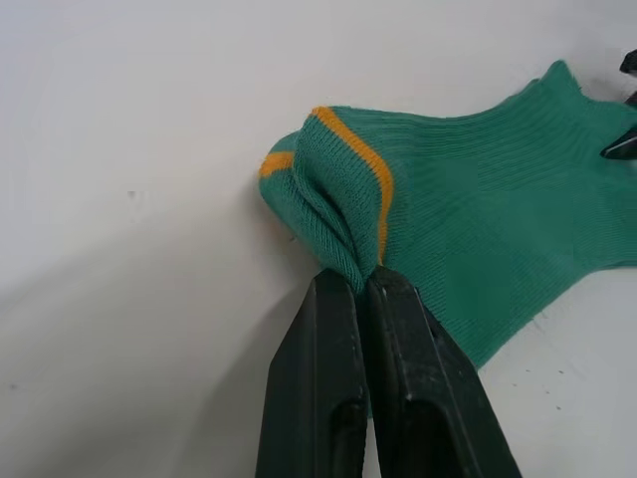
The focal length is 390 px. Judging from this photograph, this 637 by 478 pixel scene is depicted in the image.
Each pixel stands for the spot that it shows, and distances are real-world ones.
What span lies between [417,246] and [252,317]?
1.93 inches

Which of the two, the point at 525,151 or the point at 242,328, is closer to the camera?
the point at 242,328

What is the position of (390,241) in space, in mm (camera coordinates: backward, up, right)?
(-106, -2, 19)

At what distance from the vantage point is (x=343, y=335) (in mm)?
66

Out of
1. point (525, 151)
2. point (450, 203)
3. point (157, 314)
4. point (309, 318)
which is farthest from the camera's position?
point (525, 151)

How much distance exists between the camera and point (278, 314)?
0.10 m

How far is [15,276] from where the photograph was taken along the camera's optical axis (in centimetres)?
9.2

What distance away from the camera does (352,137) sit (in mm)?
91

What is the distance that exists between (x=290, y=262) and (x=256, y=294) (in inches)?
0.53

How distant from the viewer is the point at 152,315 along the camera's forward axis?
95mm

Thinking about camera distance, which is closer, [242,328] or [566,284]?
[242,328]

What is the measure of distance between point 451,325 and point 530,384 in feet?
0.11

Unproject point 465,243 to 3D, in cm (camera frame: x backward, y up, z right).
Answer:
(-11.8, -0.2, 4.4)

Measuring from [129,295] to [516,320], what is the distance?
105mm

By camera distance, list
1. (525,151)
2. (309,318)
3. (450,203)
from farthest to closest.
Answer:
1. (525,151)
2. (450,203)
3. (309,318)

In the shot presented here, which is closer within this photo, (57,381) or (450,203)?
(57,381)

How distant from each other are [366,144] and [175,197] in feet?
0.19

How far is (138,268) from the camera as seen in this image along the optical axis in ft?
0.33

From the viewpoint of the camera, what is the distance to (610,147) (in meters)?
0.18

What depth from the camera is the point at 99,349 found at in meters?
0.09

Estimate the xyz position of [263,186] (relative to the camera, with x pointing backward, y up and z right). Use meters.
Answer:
(-0.098, 0.012, -0.014)

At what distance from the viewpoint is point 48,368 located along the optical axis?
84 mm

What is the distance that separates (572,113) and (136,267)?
19.7 centimetres
